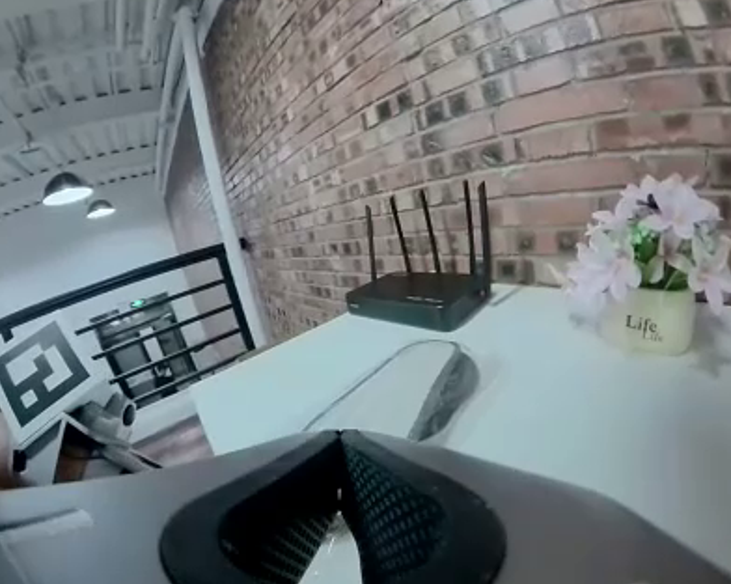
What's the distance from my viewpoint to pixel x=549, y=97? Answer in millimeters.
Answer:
397mm.
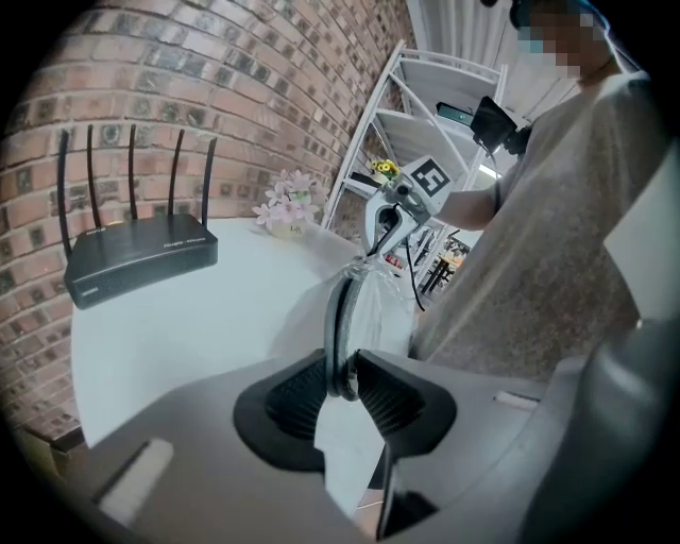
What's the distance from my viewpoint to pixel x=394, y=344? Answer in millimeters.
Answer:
253mm.
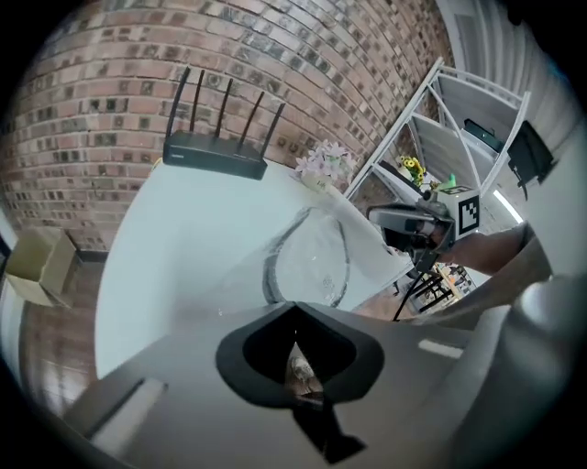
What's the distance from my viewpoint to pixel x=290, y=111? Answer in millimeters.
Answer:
440mm.
